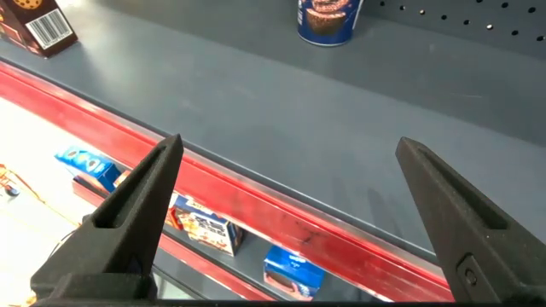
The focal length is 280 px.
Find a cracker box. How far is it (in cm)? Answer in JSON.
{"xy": [293, 274], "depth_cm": 44.6}
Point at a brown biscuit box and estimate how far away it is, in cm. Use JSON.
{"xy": [35, 26], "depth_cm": 28.2}
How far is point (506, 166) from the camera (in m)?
0.244
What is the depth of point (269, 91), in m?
0.290
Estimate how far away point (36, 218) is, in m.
1.206
